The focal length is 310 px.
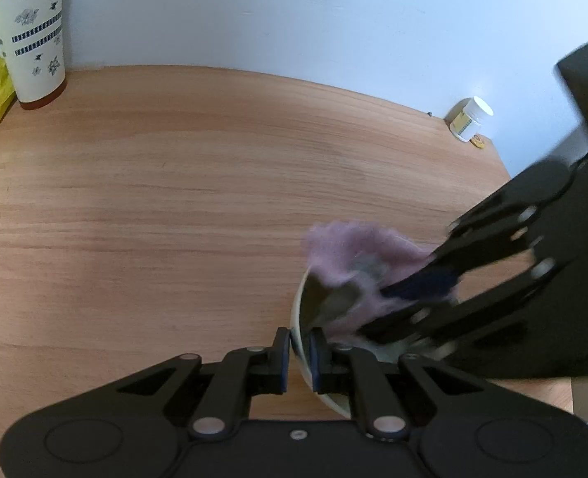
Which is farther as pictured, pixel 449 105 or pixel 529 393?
pixel 449 105

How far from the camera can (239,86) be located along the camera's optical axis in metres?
0.32

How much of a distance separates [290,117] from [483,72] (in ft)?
0.96

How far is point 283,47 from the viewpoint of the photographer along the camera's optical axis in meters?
0.31

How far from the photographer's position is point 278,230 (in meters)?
0.24

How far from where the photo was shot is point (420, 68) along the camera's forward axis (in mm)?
339

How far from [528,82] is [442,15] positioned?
0.20 metres

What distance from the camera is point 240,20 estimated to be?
0.27 meters

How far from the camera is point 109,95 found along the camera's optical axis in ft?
0.86

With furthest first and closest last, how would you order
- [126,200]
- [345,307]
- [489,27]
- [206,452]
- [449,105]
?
[449,105] → [489,27] → [126,200] → [345,307] → [206,452]

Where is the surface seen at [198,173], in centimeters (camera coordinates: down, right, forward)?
(-5.6, -8.0, 24.8)

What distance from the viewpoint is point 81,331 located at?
0.17 m

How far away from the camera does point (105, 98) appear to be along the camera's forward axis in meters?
0.26

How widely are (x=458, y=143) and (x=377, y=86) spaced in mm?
150

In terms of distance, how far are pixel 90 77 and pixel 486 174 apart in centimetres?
54.4

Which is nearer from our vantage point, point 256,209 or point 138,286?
point 138,286

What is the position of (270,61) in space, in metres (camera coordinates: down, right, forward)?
(-0.212, -0.030, 0.326)

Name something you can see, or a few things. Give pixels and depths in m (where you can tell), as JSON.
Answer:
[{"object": "pale cream bowl", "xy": [301, 307]}, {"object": "small white jar", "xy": [470, 119], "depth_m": 0.374}, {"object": "cloth", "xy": [350, 253]}, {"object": "wooden table", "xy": [176, 183], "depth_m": 0.238}]
